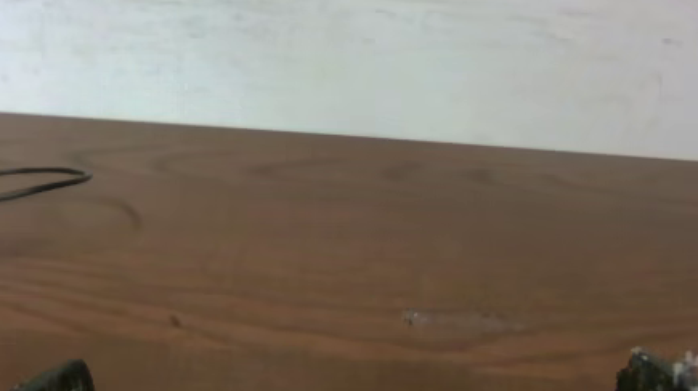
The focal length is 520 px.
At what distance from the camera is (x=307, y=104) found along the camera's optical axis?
590mm

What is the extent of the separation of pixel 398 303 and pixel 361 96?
284mm

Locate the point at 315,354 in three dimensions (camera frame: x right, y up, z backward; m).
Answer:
(-0.021, -0.099, -0.318)

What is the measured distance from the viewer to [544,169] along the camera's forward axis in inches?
21.98

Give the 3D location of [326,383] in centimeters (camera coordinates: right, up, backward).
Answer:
(-1.3, -11.1, -30.0)

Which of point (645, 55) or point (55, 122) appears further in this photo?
point (55, 122)

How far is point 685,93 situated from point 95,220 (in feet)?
1.95

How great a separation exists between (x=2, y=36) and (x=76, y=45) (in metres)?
0.09

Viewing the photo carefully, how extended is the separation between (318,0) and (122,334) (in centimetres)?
37.2

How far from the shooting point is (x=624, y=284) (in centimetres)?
39.3

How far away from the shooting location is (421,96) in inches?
22.57

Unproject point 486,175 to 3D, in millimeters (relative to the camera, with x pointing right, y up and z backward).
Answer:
(142, 20, -541)

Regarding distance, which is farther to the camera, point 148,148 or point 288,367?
point 148,148

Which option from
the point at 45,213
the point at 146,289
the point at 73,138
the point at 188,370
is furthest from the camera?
the point at 73,138

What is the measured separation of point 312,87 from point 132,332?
0.34 meters

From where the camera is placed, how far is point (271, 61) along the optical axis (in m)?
0.57

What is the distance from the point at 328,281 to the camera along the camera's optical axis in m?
0.38

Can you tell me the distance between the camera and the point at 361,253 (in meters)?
0.41

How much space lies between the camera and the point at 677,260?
0.42 m

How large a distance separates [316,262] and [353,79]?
247 mm

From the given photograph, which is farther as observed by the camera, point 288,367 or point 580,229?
point 580,229

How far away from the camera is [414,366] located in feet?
1.03

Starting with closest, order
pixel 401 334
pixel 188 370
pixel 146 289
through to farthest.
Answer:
pixel 188 370 → pixel 401 334 → pixel 146 289
